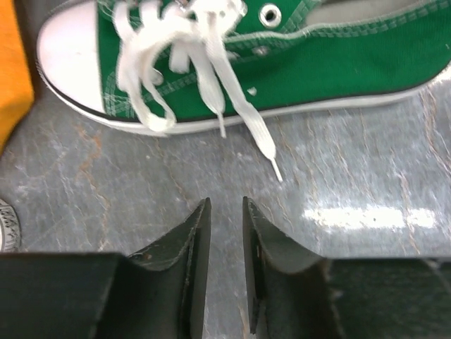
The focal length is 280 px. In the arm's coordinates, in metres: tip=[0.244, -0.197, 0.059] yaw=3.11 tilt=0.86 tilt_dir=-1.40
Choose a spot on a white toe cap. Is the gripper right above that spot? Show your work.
White toe cap: pixel (68, 58)
Spot straight below the gripper: (243, 193)
Error right in the picture ≈ -0.104 m
Error up in the picture ≈ 0.089 m
Picture right, in the arm's axes = (cos(yaw), sin(yaw)) = (cos(3.11), sin(3.11)) = (-1.000, 0.032)
Picture up, in the arm's axes = (-sin(yaw), cos(yaw)) = (-0.032, -1.000)
Move = error right * picture right + error up * picture up = -0.104 * (-1.000, 0.032) + 0.089 * (-0.032, -1.000) = (0.101, -0.092) m
New position = tip + move = (0.244, -0.197) + (0.101, -0.092) = (0.345, -0.289) m
Length of the move = sqrt(0.101^2 + (-0.092)^2) = 0.137 m
Lined up (within 0.02 m)? 0.137 >= 0.02, so no
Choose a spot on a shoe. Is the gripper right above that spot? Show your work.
Shoe: pixel (359, 46)
Spot straight below the gripper: (243, 193)
Error right in the picture ≈ 0.067 m
Error up in the picture ≈ 0.082 m
Picture right, in the arm's axes = (cos(yaw), sin(yaw)) = (cos(3.11), sin(3.11)) = (-1.000, 0.032)
Picture up, in the arm's axes = (-sin(yaw), cos(yaw)) = (-0.032, -1.000)
Move = error right * picture right + error up * picture up = 0.067 * (-1.000, 0.032) + 0.082 * (-0.032, -1.000) = (-0.070, -0.080) m
New position = tip + move = (0.244, -0.197) + (-0.070, -0.080) = (0.174, -0.277) m
Length of the move = sqrt((-0.070)^2 + (-0.080)^2) = 0.106 m
Lined up (within 0.02 m)? 0.106 >= 0.02, so no
